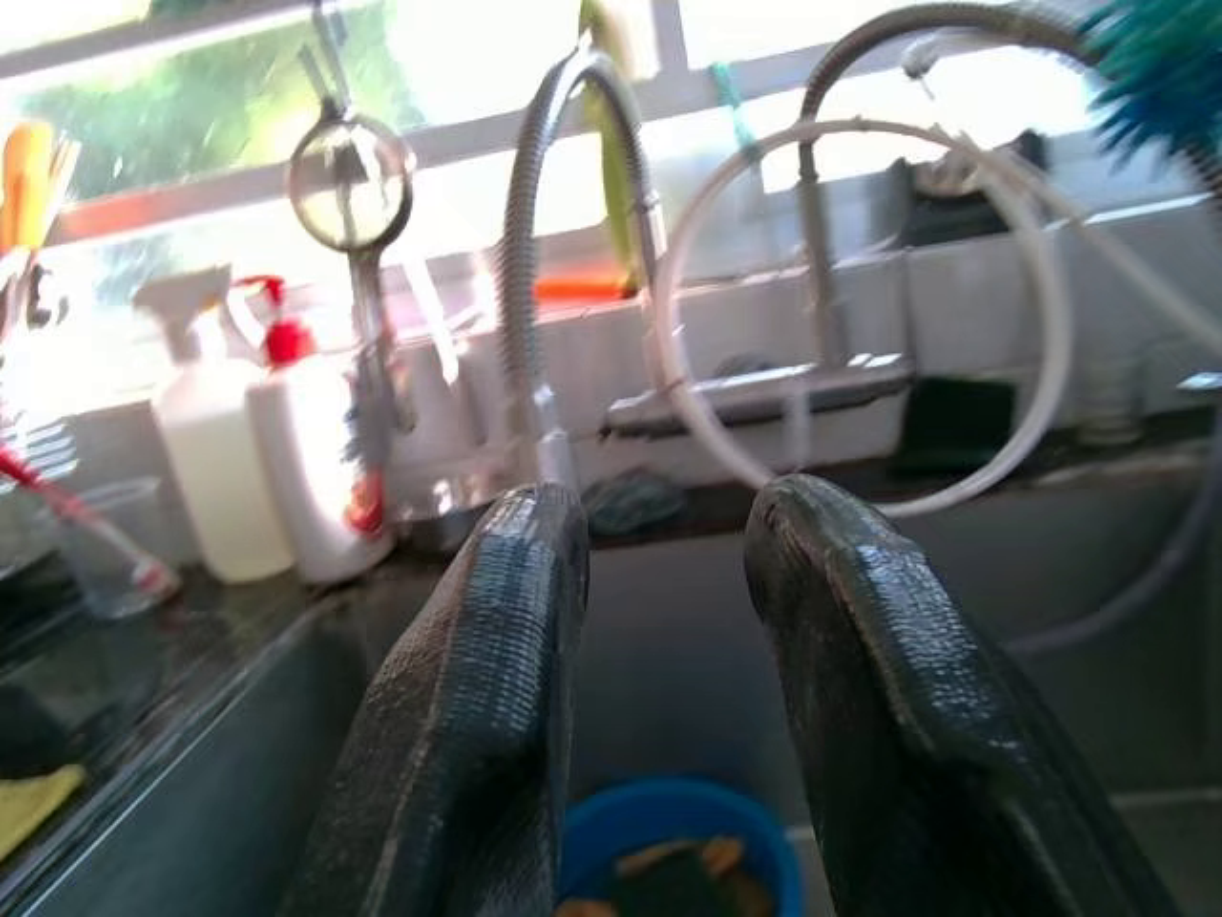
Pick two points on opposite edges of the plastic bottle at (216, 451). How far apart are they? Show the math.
Real span: about 20.1 cm
Edges: (187, 276), (238, 582)
Span in pixels = sqrt((238 - 187)^2 + (582 - 276)^2) = 310 px
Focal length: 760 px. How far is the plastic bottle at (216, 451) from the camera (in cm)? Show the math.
Distance from the camera = focal length * real span / span in pixels = 760 * 20.1 / 310 = 49.3 cm
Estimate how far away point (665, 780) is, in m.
0.49
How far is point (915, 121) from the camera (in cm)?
39.3
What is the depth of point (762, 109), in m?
0.45
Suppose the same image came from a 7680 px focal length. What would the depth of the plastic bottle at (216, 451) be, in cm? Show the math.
Distance from the camera = focal length * real span / span in pixels = 7680 * 20.1 / 310 = 498.0 cm
